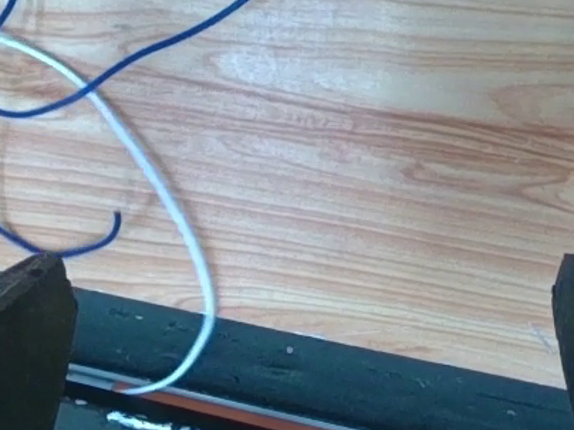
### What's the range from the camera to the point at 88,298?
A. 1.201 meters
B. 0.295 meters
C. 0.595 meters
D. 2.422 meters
B

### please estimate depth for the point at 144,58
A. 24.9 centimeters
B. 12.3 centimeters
A

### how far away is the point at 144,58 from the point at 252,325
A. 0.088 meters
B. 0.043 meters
A

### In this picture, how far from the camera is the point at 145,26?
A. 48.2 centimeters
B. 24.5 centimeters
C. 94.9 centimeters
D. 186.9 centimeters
B

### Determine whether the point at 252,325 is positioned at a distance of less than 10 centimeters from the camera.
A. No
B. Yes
A

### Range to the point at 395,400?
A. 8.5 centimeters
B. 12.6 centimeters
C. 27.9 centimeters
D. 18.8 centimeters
C

